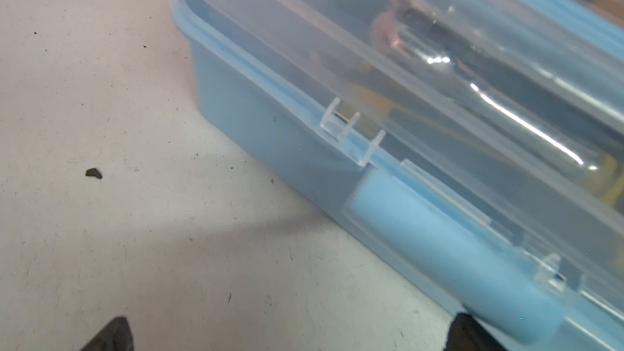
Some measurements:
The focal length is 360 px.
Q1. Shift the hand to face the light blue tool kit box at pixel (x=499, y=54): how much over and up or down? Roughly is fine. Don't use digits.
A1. six centimetres to the right / six centimetres up

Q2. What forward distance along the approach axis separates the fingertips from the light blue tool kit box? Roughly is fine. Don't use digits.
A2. three centimetres

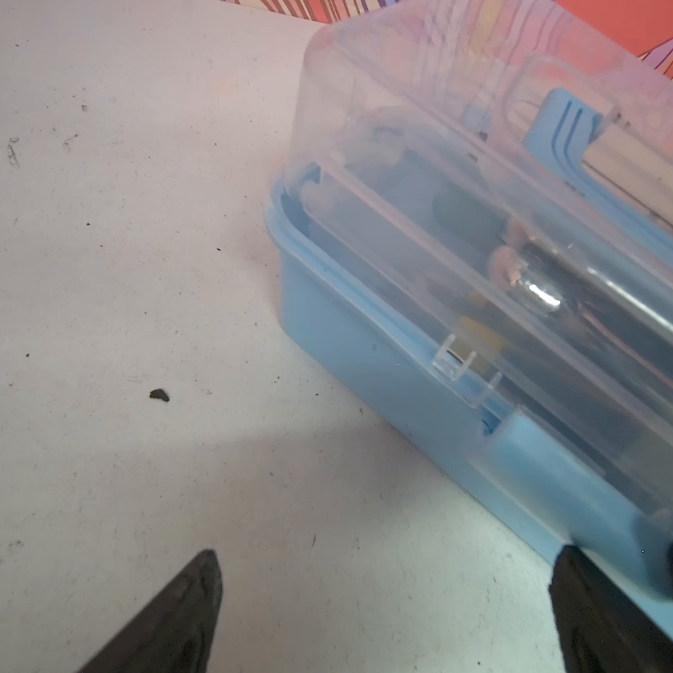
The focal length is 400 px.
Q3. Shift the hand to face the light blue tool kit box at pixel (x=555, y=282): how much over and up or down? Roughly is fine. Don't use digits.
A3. five centimetres to the right / five centimetres up

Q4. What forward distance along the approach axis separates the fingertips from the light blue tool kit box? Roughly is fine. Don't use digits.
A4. four centimetres

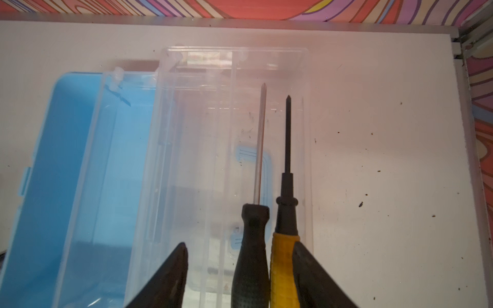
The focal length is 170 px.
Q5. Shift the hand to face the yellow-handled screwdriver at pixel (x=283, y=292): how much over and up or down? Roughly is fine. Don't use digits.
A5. three centimetres to the right / four centimetres down

